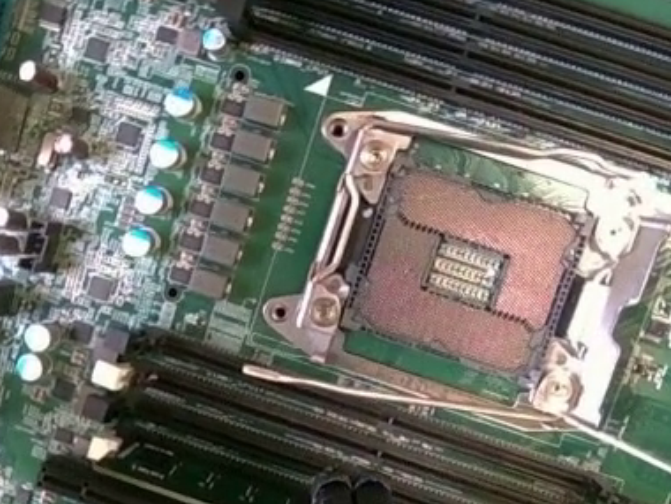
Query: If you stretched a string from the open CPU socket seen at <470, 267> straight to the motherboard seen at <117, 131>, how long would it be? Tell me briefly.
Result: Roughly 11.0 cm in a straight line.
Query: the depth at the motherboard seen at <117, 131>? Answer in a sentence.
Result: I'd say 20.3 cm.
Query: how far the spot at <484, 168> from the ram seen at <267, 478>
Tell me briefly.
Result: Close to 10.9 cm.
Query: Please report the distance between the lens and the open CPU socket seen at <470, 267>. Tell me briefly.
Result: Maybe 20.2 cm.
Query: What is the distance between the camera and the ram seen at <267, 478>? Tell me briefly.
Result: 19.8 cm from the camera.
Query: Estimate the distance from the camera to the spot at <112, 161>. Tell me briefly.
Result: Close to 20.4 cm.
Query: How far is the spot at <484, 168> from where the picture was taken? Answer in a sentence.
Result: I'd estimate 20.2 cm.
